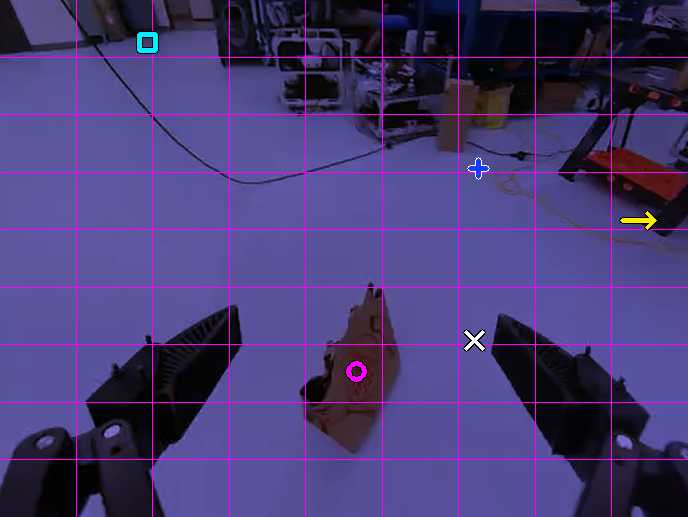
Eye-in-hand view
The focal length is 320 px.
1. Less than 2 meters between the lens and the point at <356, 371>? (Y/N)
Y.
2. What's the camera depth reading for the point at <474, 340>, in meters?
1.12 meters.
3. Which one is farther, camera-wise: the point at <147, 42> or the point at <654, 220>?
The point at <147, 42>.
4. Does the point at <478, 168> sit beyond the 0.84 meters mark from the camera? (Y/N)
Y.
